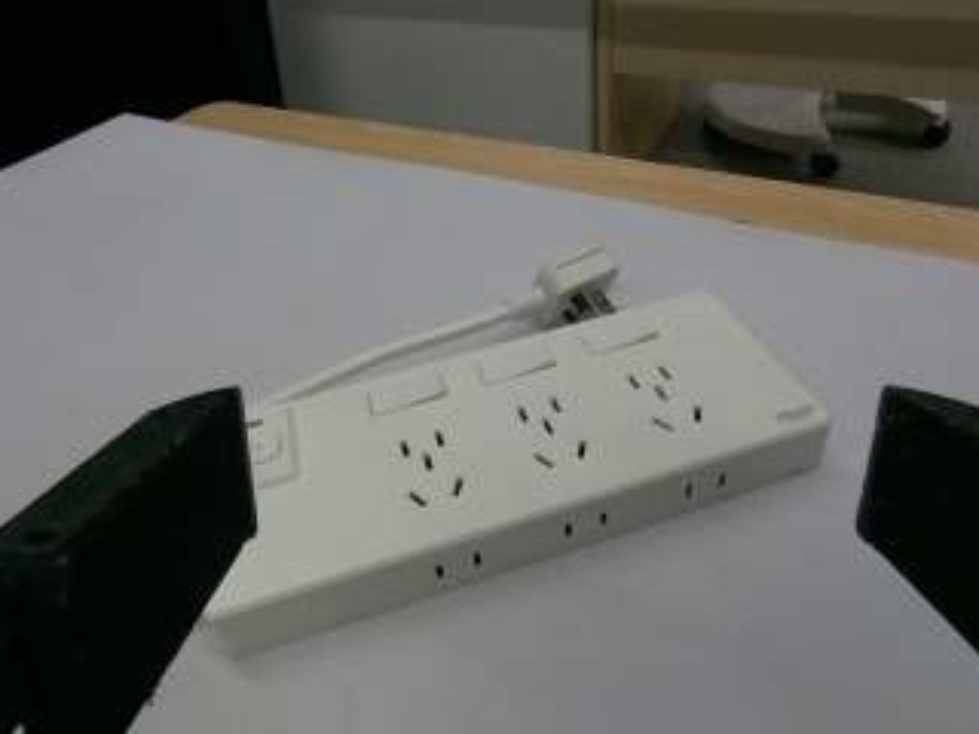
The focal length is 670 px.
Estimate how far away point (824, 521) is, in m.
0.224
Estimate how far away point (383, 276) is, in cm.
36.4
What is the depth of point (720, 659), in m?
0.193
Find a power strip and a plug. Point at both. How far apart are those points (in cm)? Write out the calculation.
Power strip: at (457, 466), depth ~ 22.6 cm
Plug: at (573, 279), depth ~ 29.0 cm
Difference across the image ~ 8.6 cm
Depth difference = 29.0 - 22.6 = 6.4 cm
Straight-line distance = sqrt(difference across the image**2 + depth difference**2) = sqrt(8.6**2 + 6.4**2) = 10.7 cm
